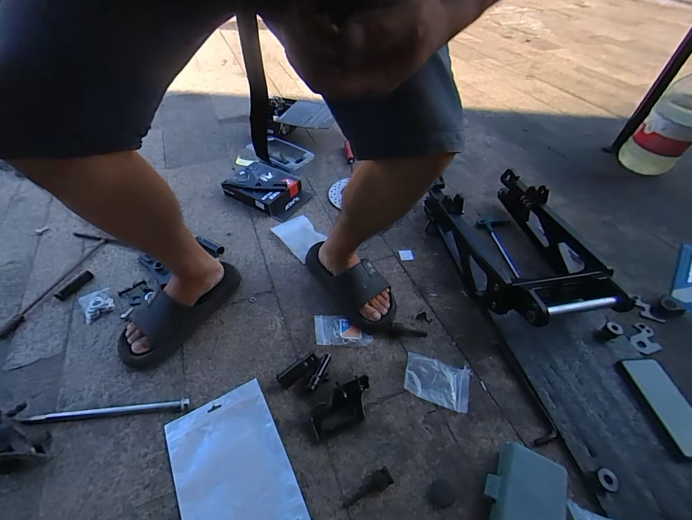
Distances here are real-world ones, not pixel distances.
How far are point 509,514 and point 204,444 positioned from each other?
1.497 feet

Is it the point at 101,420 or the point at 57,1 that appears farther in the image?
the point at 101,420

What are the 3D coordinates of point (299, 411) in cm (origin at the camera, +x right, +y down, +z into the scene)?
(-7.9, 25.7, 54.3)

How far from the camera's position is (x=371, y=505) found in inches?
18.44

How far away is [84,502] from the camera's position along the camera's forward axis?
455 mm

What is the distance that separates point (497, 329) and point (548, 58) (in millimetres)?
1736

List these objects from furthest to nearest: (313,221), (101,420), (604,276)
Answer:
(313,221) > (604,276) > (101,420)

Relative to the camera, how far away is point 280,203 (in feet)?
2.910

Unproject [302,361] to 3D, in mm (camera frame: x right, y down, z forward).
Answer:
(-80, 186, 587)

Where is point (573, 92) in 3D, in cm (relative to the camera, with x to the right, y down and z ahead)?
(99.2, -73.0, 139.2)

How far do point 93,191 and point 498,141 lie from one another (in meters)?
1.294

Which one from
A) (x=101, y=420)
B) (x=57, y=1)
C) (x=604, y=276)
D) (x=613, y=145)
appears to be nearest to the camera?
(x=57, y=1)

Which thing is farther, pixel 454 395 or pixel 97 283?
pixel 97 283

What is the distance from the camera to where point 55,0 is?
0.310 meters

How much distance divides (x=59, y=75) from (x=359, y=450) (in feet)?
2.009

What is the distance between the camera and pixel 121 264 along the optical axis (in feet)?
2.458

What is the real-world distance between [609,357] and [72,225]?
126.8 centimetres

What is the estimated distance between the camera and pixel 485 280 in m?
0.655

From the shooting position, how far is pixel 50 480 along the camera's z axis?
1.541 feet

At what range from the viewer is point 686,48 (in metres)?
0.869

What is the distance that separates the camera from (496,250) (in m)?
0.810

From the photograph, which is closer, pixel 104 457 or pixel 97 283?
pixel 104 457

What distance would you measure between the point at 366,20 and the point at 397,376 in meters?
0.540
